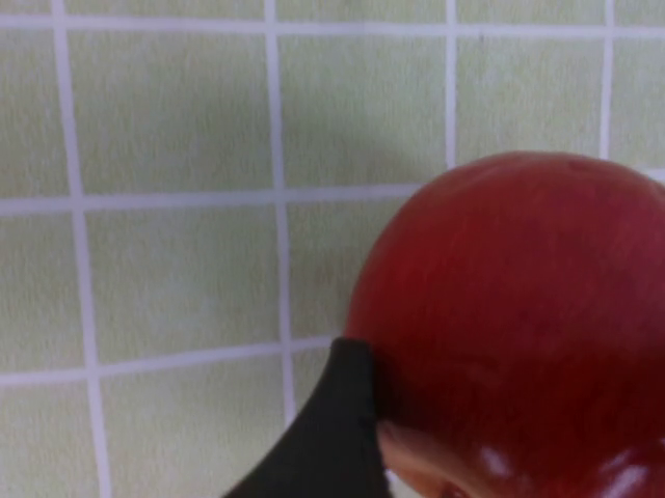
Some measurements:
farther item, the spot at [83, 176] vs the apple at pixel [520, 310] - the spot at [83, 176]
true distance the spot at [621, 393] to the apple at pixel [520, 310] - 0.017 m
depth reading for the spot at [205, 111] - 0.156 m
